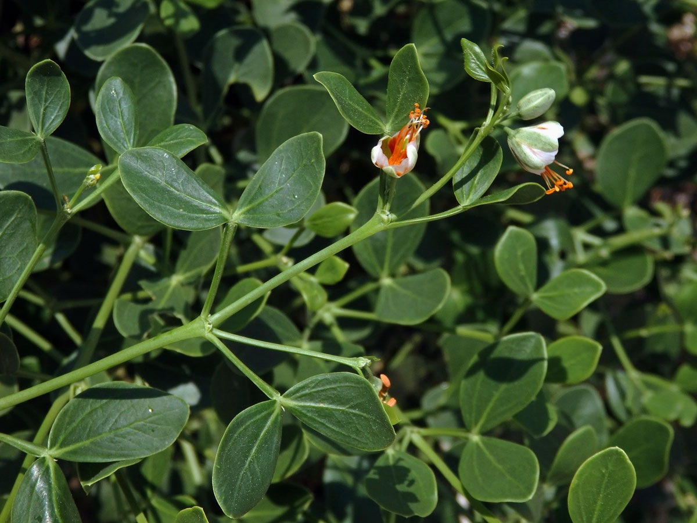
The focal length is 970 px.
How far is the green stem seen at (303,266) from where the picture was taken?
[A] 194 mm
[B] 91 mm
A
How far is the point at (210,208) from where the picture was taken?
[A] 200 mm
[B] 142 mm
A
How far is the orange stamen seen at (407,135) from where the picture was taken?
[A] 203 mm
[B] 365 mm
[C] 113 mm
A
How far is the point at (139,174) from where the picture was taken?
[A] 311 mm
[B] 196 mm
B
